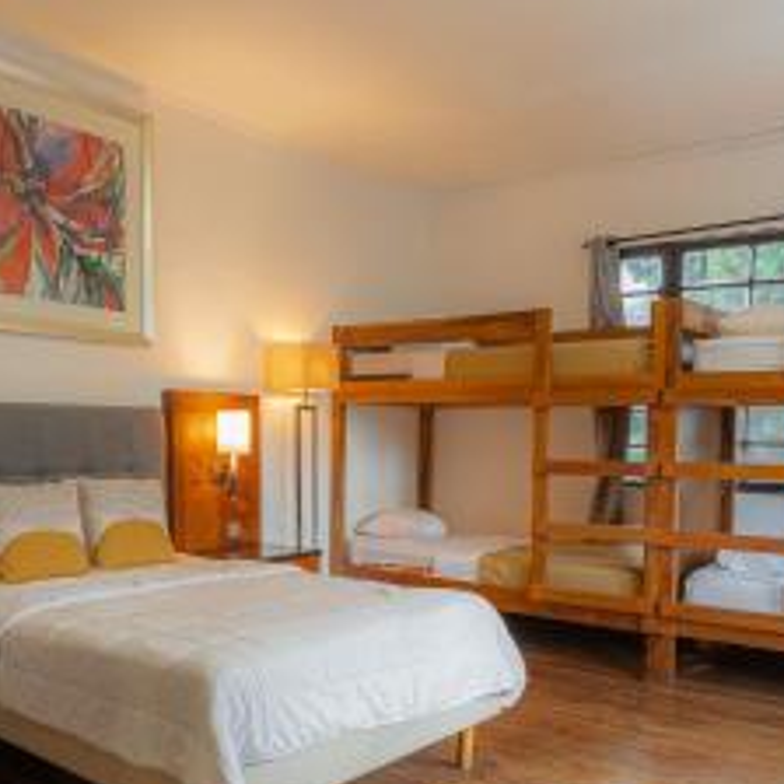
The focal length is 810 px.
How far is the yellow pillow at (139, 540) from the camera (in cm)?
343.8
